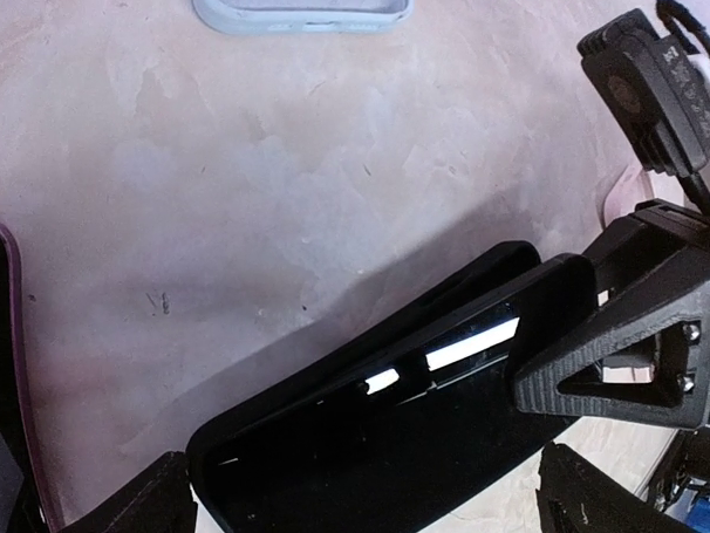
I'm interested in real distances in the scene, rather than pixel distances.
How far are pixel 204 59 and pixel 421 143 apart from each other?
0.079 metres

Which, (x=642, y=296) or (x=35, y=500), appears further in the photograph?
(x=642, y=296)

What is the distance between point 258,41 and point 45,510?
0.149 m

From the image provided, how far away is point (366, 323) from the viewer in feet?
0.434

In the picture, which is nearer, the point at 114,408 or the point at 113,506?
the point at 113,506

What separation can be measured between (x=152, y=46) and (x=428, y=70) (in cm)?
9.8

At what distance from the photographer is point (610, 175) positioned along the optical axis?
0.709 ft

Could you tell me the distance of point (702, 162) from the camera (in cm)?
9.4

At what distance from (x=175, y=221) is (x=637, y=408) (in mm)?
159

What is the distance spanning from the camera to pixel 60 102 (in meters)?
0.085

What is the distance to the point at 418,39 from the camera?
0.463ft

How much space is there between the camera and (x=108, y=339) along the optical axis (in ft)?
0.310

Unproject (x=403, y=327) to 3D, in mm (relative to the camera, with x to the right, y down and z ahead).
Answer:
(15, 19, 130)

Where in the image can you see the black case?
(371, 446)

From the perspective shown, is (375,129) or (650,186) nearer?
(375,129)

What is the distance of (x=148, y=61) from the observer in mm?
96

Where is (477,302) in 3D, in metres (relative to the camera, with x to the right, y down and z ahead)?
(0.037, 0.011, 0.122)

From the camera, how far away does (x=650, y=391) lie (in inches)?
4.65
